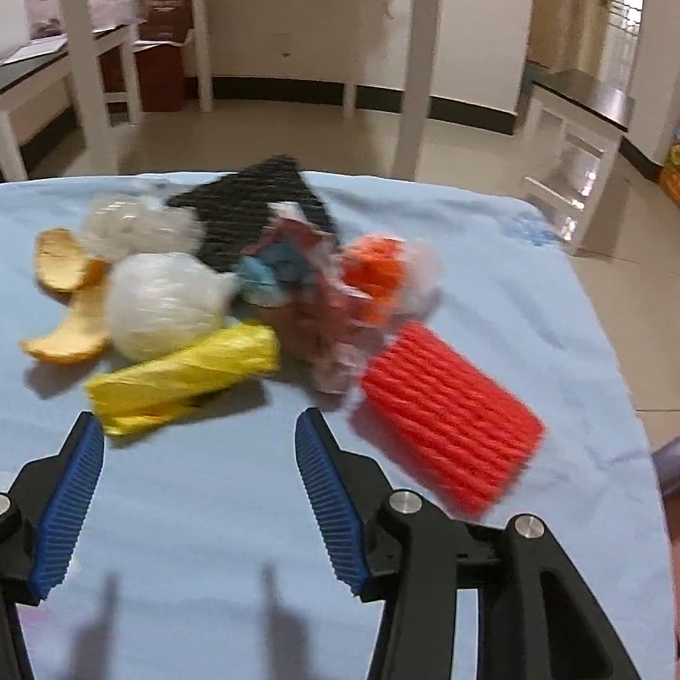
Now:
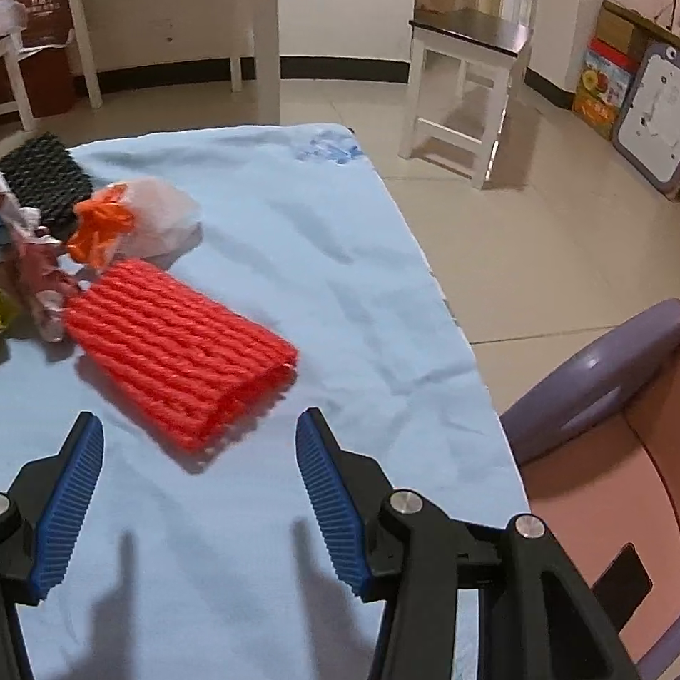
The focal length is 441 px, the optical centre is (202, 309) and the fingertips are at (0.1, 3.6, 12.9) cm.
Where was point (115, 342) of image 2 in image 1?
[423, 410]
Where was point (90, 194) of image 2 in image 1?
[345, 238]
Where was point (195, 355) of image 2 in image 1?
[489, 428]
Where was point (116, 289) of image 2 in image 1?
[414, 354]
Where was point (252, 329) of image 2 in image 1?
[520, 407]
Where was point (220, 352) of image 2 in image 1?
[503, 426]
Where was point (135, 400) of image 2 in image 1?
[436, 466]
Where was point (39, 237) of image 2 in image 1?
[346, 287]
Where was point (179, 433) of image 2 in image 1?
[479, 499]
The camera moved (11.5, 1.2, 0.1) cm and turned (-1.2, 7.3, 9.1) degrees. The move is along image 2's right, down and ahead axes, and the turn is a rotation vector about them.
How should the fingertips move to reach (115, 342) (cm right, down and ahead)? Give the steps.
In image 1: (423, 410)
Lens distortion: too large to triangulate
Depth ~ 18.3 cm
Right of the camera = (x - centre x) * depth / focal length = (115 - 202) * 18.3 / 441 = -3.6 cm
Down from the camera = (y - centre y) * depth / focal length = (342 - 309) * 18.3 / 441 = 1.4 cm
From the fingertips = (right, down, depth) - fingertips = (-3.6, 1.4, 18.3) - (0.1, 3.6, 12.9) = (-3.7, -2.2, 5.4) cm
Would closing now pinch that exact spot? no
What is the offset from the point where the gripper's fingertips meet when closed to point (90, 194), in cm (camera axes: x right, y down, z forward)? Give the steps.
In image 1: (345, 238)
Lens distortion: small
Without the rotation = (345, 238) rotated by (1.2, -7.3, -9.1) degrees = (272, 214)
Disparity in x = 272 - 90 = 182 px
Pixels from centre = 272 - 202 = 70 px
Depth = (focal length * move right - pixels from centre * move ahead) / disparity = (441 * 11.5 - 70 * 0.1) / 182 = (5071.5 - 7) / 182 = 5064.5 / 182 = 27.8 cm
Right of the camera ~ -7.4 cm
Down from the camera ~ -7.6 cm
From the fingertips = (right, down, depth) - fingertips = (-7.4, -7.6, 27.8) - (0.1, 3.6, 12.9) = (-7.5, -11.2, 14.9) cm
Would closing now pinch that exact spot? no
